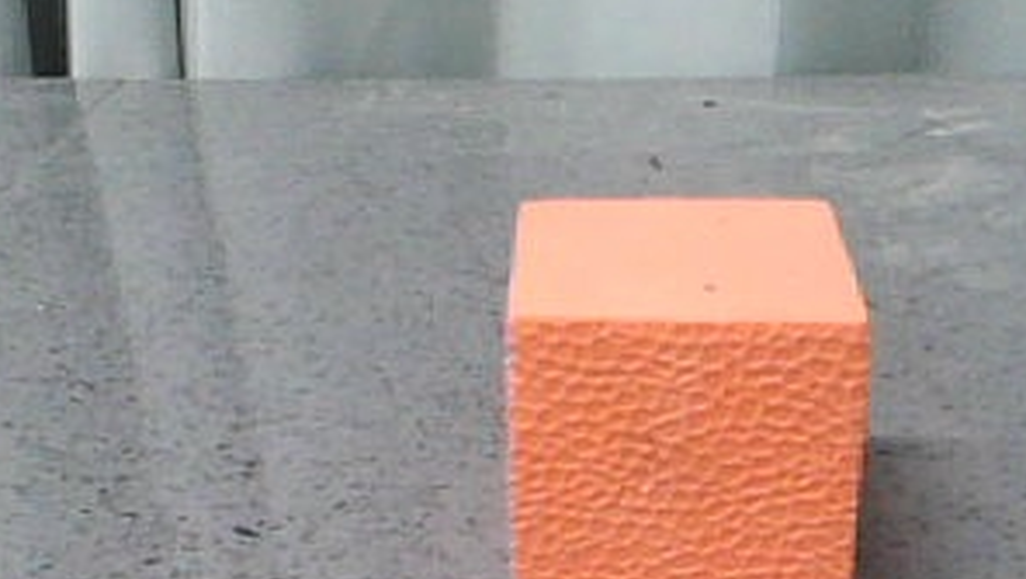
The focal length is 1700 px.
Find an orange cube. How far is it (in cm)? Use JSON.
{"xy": [691, 338], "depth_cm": 27.5}
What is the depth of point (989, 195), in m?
0.518
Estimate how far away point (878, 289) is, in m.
0.451
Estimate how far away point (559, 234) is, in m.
0.314
